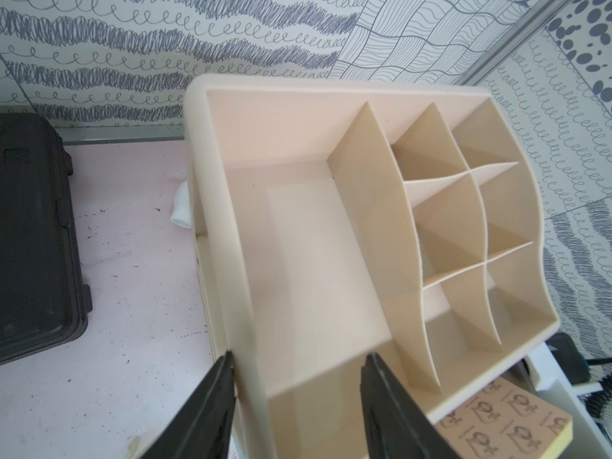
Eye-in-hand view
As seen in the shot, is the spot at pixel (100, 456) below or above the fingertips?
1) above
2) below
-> 2)
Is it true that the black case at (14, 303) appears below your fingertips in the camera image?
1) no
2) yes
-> 1)
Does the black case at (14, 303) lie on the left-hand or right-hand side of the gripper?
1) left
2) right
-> 1)
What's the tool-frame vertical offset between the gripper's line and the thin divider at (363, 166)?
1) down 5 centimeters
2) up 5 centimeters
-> 2)
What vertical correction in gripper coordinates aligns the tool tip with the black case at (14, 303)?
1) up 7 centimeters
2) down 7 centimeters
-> 2)
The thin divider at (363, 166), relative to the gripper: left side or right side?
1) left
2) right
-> 2)
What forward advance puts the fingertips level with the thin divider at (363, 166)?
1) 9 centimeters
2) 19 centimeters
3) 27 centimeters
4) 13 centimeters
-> 1)
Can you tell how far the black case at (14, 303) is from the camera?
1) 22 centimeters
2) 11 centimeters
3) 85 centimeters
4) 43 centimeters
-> 1)
